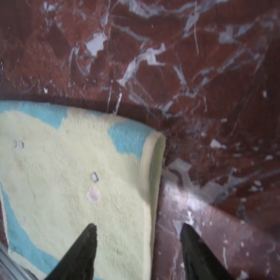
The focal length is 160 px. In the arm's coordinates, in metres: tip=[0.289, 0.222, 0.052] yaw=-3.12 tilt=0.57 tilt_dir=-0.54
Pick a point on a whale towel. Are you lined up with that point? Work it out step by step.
Whale towel: pixel (68, 181)
Where the gripper would land: (153, 205)
Gap right in the image ≈ -0.098 m
Gap up in the image ≈ -0.003 m
Image right, in the arm's axes = (cos(yaw), sin(yaw)) = (cos(-3.12), sin(-3.12)) = (-1.000, -0.022)
Image up, in the arm's axes = (-sin(yaw), cos(yaw)) = (0.022, -1.000)
Move = gap right × image right + gap up × image up = -0.098 × (-1.000, -0.022) + (-0.003) × (0.022, -1.000) = (0.098, 0.005) m
Target = tip + move = (0.289, 0.222) + (0.098, 0.005) = (0.387, 0.227) m
Distance to move = √(0.098² + 0.005²) = 0.098 m
Lined up (within 0.02 m)? 0.098 ≥ 0.02, so no
